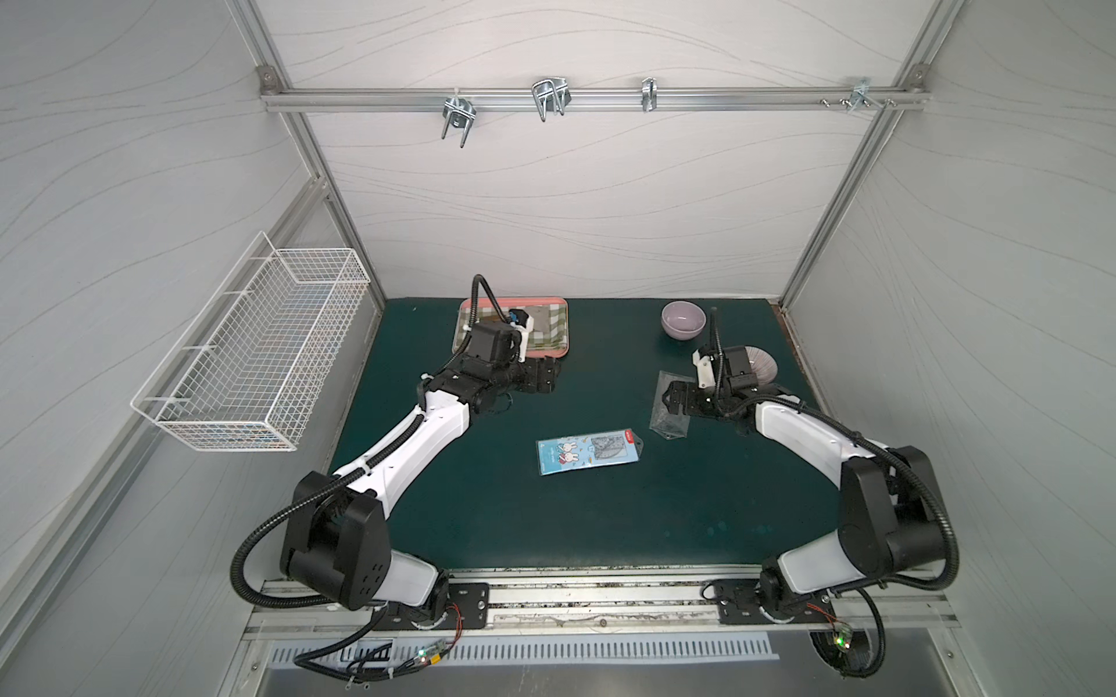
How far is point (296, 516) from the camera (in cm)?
43.2
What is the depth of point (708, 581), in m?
0.782
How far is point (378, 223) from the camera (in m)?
1.050
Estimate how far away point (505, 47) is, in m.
0.779
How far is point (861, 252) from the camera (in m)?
0.969
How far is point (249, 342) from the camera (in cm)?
70.7
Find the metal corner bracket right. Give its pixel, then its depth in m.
(861, 88), 0.778 m
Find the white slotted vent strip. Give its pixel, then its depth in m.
(454, 649), 0.713 m
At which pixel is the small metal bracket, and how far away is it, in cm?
(649, 100), 79.4 cm
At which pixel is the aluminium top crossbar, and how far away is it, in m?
(272, 99), 0.781 m
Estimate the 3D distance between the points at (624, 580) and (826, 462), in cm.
44.6
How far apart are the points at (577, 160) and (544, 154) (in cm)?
7.3
